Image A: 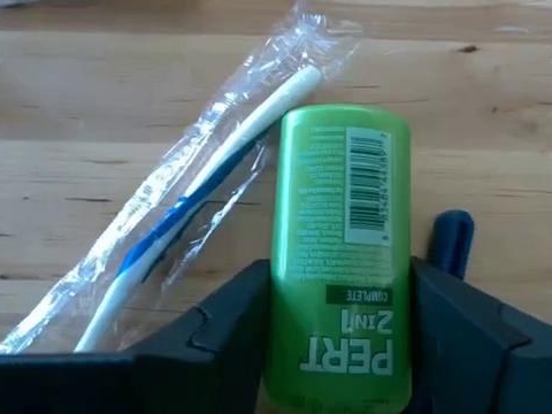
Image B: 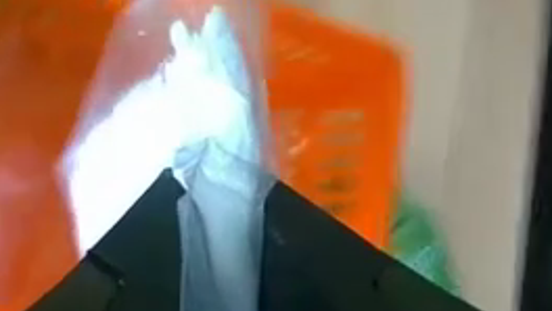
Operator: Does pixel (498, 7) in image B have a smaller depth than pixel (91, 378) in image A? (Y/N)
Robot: N
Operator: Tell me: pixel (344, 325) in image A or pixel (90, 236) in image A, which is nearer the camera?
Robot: pixel (344, 325) in image A
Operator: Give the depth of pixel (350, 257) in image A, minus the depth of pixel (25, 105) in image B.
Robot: -0.10 metres
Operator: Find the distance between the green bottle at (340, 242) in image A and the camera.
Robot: 0.09 metres
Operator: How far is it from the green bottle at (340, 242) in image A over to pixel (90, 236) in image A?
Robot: 0.08 metres
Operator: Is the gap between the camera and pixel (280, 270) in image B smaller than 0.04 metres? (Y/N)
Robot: N
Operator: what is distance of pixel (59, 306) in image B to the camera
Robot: 0.06 metres
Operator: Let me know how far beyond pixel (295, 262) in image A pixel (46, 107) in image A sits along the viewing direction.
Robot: 0.04 metres
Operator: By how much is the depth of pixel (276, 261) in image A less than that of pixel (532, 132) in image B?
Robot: 0.23 metres
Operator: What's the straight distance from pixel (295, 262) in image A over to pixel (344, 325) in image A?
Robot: 0.02 metres
